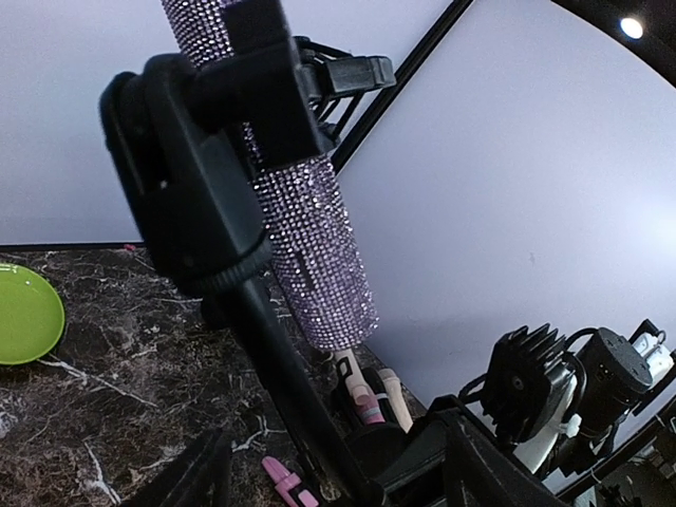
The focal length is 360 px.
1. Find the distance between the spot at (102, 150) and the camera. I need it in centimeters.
42.9 cm from the camera.
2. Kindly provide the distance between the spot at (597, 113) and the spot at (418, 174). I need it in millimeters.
450 mm
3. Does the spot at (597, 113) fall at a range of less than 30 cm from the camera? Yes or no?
no
